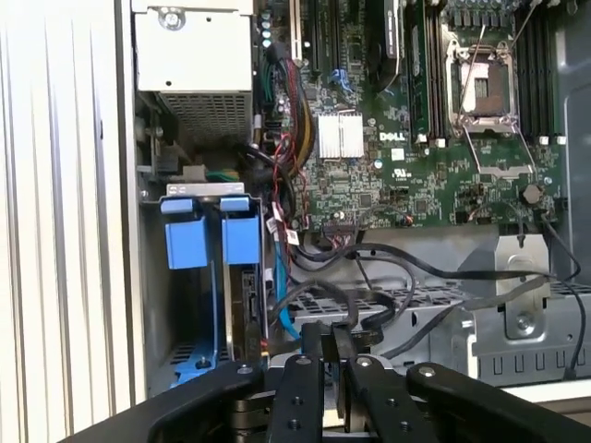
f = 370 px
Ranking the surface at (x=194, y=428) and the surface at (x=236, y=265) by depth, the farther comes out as the surface at (x=236, y=265).
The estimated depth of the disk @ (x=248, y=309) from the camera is 21.8 cm.
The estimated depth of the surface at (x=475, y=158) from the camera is 35.7 cm.
